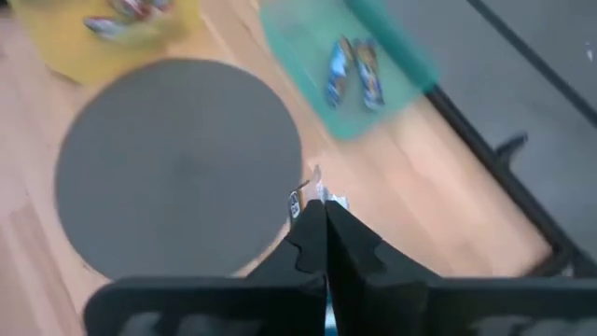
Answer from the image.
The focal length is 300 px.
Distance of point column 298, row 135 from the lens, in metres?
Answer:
roughly 0.500 metres
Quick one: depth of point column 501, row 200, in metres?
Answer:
roughly 0.475 metres
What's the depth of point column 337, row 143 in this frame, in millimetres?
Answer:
roughly 498 millimetres
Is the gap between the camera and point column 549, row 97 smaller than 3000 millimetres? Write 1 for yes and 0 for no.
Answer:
1
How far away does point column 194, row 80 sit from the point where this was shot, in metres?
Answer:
roughly 0.528 metres
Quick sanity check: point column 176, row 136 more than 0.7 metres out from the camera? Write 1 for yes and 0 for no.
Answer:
0
